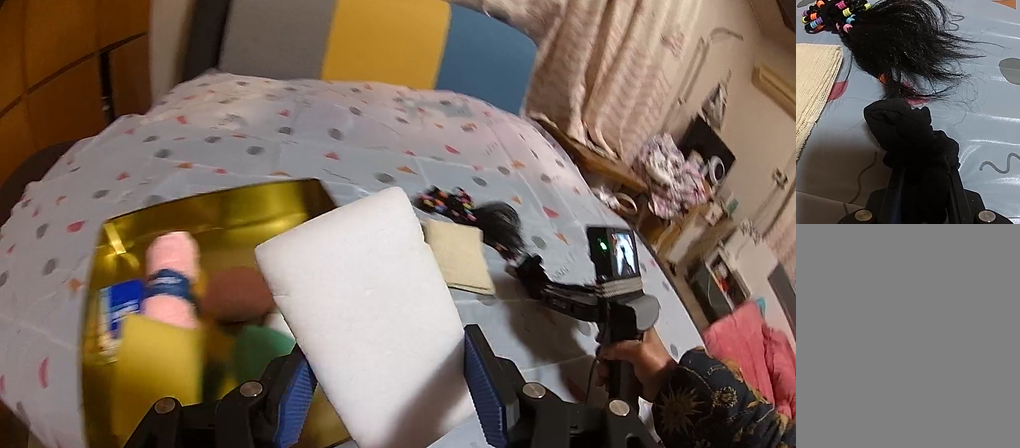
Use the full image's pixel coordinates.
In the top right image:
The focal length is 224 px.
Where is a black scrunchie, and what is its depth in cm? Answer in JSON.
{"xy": [915, 149], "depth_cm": 10.9}
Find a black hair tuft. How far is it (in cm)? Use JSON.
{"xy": [904, 44], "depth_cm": 15.2}
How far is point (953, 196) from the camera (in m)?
0.092
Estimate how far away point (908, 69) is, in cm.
15.6
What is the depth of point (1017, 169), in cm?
12.4
